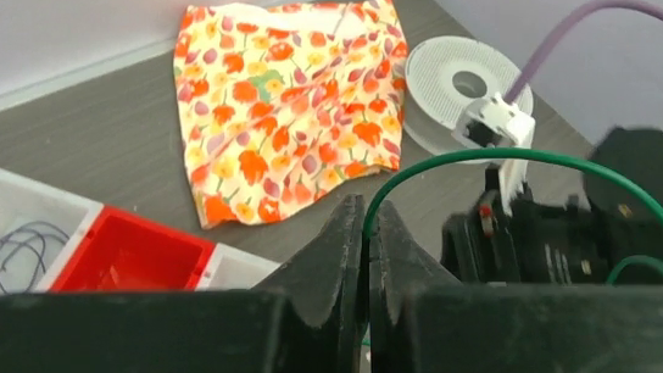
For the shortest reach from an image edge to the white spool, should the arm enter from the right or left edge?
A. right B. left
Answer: A. right
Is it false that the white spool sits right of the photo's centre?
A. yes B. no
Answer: B. no
